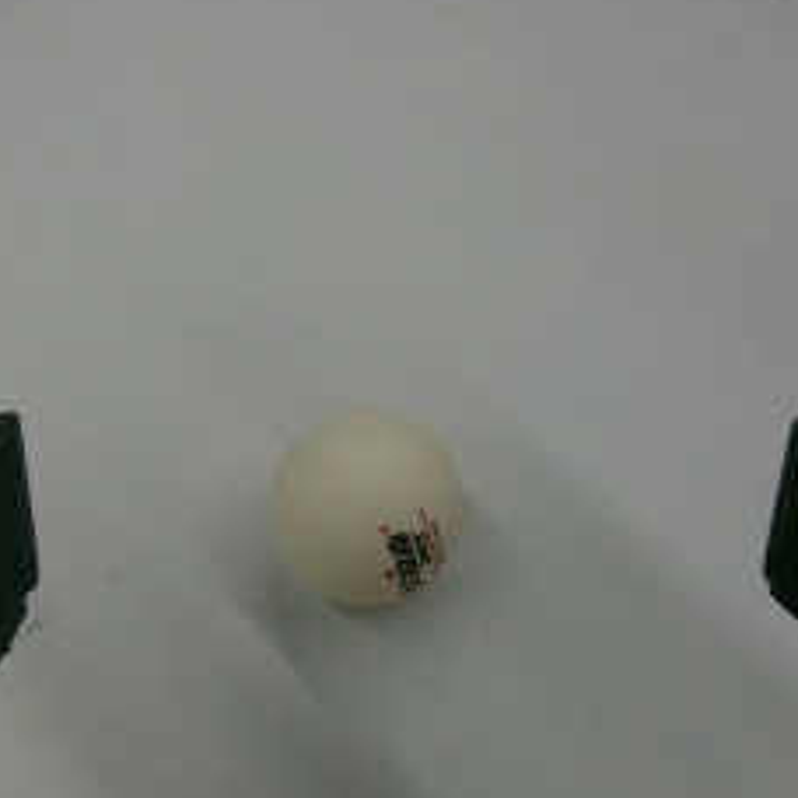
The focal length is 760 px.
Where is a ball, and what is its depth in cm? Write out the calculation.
Pixel: (365, 509)
Endpoints: (280, 552), (452, 466)
Size in pixels = √((452 - 280)² + (552 - 466)²) = 192 px
Real size ≈ 3.8 cm
Distance from the camera = focal length · real size / size in pixels = 760 · 3.8 / 192 = 15.0 cm
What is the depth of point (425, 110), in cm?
25.2
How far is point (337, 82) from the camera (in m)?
0.256
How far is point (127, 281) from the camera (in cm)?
20.4
